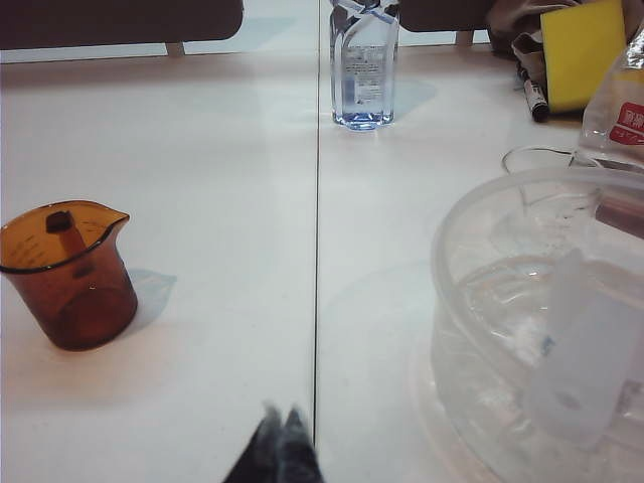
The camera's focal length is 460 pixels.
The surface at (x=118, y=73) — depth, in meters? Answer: Approx. 0.595 m.
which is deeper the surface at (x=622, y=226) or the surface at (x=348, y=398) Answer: The surface at (x=622, y=226).
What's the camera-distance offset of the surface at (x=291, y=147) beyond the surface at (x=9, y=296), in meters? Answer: Approx. 0.141 m.
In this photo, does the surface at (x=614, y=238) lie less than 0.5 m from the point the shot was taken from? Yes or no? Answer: Yes.
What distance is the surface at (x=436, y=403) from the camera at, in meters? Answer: Approx. 0.218 m.
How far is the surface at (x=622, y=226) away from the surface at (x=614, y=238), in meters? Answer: Approx. 0.009 m.
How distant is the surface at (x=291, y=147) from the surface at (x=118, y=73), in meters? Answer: Approx. 0.319 m.
